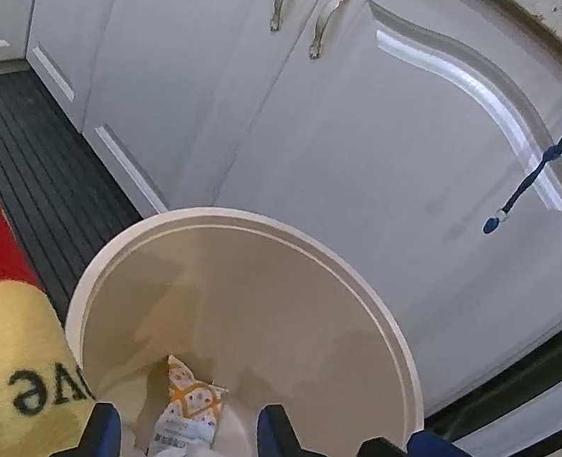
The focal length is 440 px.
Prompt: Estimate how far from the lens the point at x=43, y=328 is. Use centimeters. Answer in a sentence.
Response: Along the camera's viewing axis, the point at x=43, y=328 is 14.8 centimeters out.

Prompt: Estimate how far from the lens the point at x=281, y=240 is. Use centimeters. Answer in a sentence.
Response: Along the camera's viewing axis, the point at x=281, y=240 is 37.3 centimeters out.

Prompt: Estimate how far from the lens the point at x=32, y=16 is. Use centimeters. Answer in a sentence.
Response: Along the camera's viewing axis, the point at x=32, y=16 is 101.6 centimeters out.

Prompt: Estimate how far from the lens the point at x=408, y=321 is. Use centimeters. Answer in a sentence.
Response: Along the camera's viewing axis, the point at x=408, y=321 is 50.3 centimeters out.

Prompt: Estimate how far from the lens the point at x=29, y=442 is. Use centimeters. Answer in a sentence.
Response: Along the camera's viewing axis, the point at x=29, y=442 is 11.3 centimeters out.

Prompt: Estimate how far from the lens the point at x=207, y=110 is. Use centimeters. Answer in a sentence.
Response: Along the camera's viewing axis, the point at x=207, y=110 is 65.6 centimeters out.

